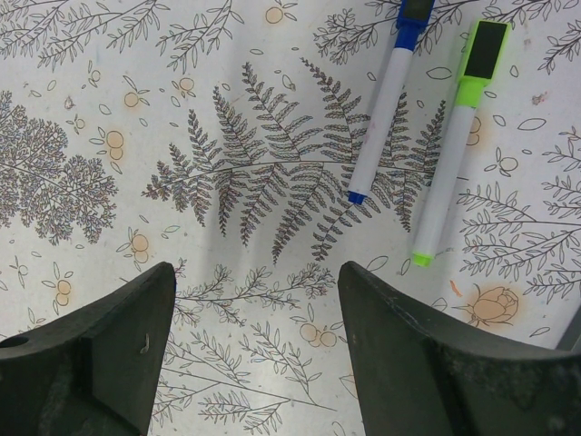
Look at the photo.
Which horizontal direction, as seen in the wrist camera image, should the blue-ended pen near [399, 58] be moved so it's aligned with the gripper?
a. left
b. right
a
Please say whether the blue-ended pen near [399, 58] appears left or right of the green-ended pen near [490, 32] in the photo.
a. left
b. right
a
